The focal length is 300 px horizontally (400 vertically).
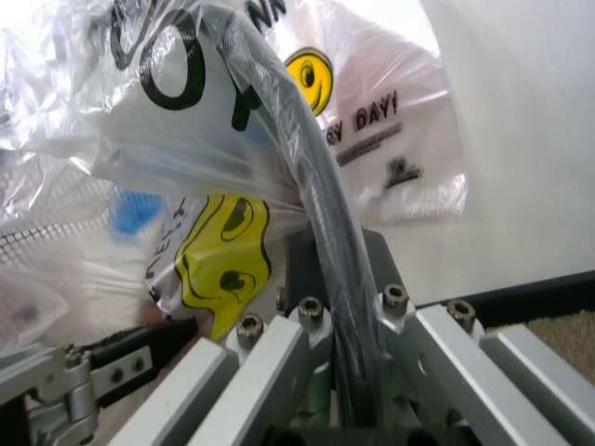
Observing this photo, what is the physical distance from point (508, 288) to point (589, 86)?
21.0 cm

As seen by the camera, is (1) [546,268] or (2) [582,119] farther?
(1) [546,268]

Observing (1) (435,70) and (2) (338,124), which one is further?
(2) (338,124)

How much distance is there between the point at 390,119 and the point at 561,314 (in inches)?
12.96

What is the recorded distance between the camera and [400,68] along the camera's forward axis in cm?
31.1

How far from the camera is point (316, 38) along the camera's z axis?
339mm

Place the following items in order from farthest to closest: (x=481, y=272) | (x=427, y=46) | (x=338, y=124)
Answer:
(x=481, y=272)
(x=338, y=124)
(x=427, y=46)

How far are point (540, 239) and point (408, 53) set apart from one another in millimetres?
266

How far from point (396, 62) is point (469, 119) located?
0.119 meters

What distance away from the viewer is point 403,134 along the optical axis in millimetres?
343

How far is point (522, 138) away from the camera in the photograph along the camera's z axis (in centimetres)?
35.1

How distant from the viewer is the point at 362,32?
31.1 centimetres

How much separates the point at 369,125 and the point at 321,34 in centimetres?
9.4

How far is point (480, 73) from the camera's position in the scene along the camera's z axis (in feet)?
1.108

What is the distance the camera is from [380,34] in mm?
305

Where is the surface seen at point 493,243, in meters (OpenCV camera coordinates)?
(0.272, 0.018, 0.410)

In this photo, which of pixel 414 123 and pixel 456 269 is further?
pixel 456 269

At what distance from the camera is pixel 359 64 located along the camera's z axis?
32.5cm

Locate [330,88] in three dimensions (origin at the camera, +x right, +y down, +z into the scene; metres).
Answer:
(0.042, -0.120, 0.352)

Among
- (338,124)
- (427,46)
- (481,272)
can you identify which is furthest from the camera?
(481,272)

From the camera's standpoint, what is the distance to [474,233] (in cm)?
41.3

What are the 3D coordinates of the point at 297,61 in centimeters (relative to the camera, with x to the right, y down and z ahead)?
(0.3, -15.2, 37.2)

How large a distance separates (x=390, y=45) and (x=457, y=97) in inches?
4.26
